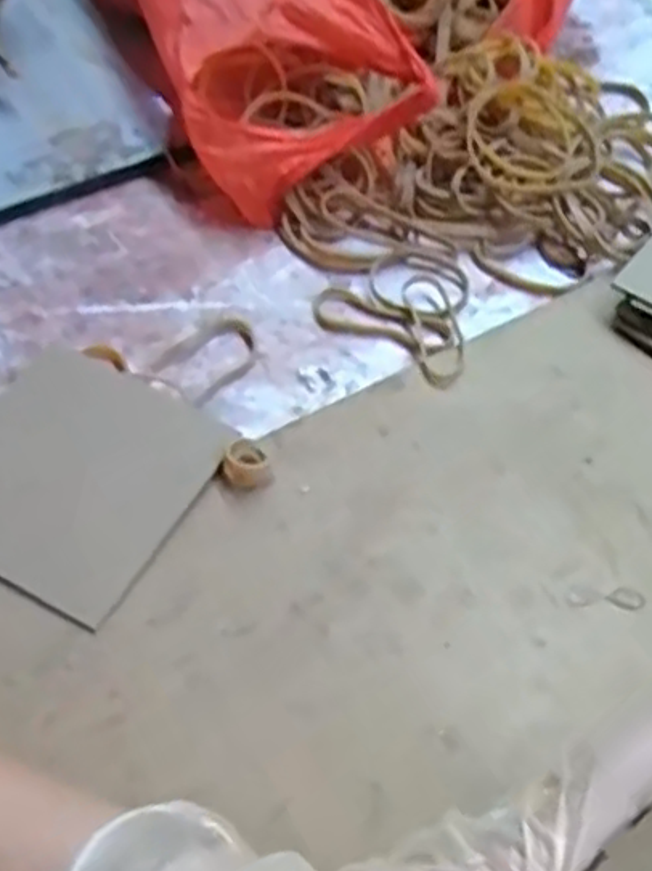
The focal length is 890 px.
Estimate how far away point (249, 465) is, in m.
0.386
